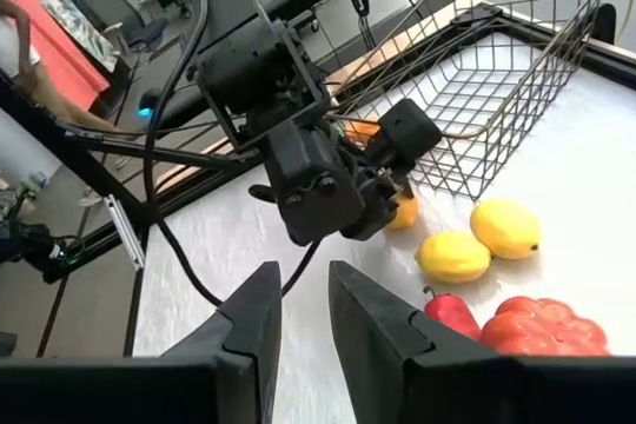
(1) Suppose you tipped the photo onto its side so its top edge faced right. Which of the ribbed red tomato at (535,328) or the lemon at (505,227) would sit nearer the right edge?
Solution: the lemon
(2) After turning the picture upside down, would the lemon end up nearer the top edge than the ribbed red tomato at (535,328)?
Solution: no
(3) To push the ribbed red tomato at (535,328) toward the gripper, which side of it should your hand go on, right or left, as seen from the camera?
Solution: right
